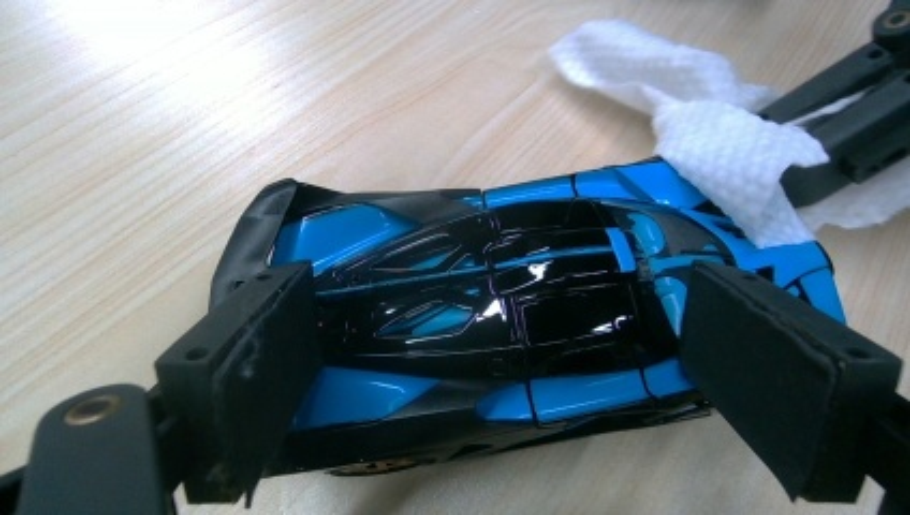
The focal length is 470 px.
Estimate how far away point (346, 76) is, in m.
0.189
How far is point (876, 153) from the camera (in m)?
0.117
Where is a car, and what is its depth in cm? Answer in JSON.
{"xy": [501, 295], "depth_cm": 9.9}
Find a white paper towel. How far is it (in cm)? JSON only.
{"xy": [730, 151], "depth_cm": 11.7}
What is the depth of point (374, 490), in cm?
11.0
